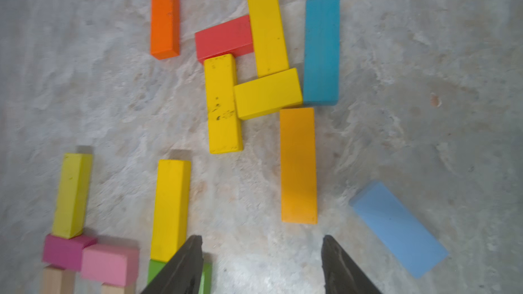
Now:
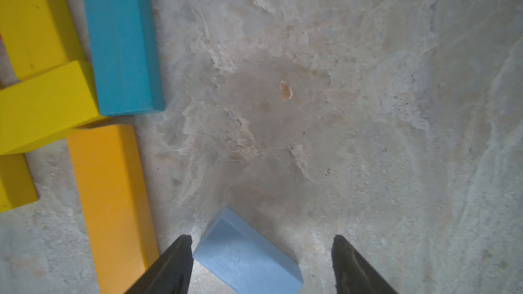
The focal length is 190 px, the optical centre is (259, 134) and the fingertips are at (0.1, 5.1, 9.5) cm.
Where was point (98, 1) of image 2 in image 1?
[313, 35]
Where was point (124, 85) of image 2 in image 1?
[321, 84]
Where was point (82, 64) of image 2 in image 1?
[298, 69]
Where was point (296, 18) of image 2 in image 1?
[449, 49]
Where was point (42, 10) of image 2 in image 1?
[280, 40]
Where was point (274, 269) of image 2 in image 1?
[424, 237]
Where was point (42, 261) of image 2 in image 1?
[235, 191]
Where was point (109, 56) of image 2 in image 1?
[315, 66]
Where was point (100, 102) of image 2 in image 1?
[304, 93]
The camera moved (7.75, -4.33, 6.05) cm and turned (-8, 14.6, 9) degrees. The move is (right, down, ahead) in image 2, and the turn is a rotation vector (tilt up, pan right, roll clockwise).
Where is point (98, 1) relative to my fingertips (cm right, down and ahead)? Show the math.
Match in image 1: (313, 35)
Lens distortion: small
Corrected for the turn = (313, 35) rotated by (8, -14.6, -9) degrees = (247, -2)
Parallax in x = 247 - 98 = 149 px
Pixels from centre = 247 - 259 = -12 px
Depth = (focal length × move right - pixels from centre × move ahead) / parallax = (190 × 7.75 - (-12) × 6.05) / 149 = (1472.5 - (-72.6)) / 149 = 1545.1 / 149 = 10.4 cm
Right of the camera ≈ -8.9 cm
Down from the camera ≈ -6.9 cm
Offset = (right, down, depth) - fingertips = (-8.9, -6.9, 10.4) - (0.1, 5.1, 9.5) = (-9.0, -12.0, 0.9) cm
Would the fingertips close on that exact spot? no
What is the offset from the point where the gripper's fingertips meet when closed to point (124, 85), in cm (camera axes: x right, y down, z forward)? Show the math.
Match in image 1: (321, 84)
Lens distortion: small
Corrected for the turn = (321, 84) rotated by (8, -14.6, -9) degrees = (262, 52)
Parallax in x = 262 - 124 = 138 px
Pixels from centre = 262 - 259 = 3 px
Depth = (focal length × move right - pixels from centre × move ahead) / parallax = (190 × 7.75 - 3 × 6.05) / 138 = (1472.5 - 18.15) / 138 = 1454.35 / 138 = 10.5 cm
Right of the camera = (x - centre x) × depth / focal length = (124 - 259) × 10.5 / 190 = -7.5 cm
Down from the camera = (y - centre y) × depth / focal length = (85 - 134) × 10.5 / 190 = -2.7 cm
Offset = (right, down, depth) - fingertips = (-7.5, -2.7, 10.5) - (0.1, 5.1, 9.5) = (-7.6, -7.8, 1.0) cm
Would the fingertips close on that exact spot? no
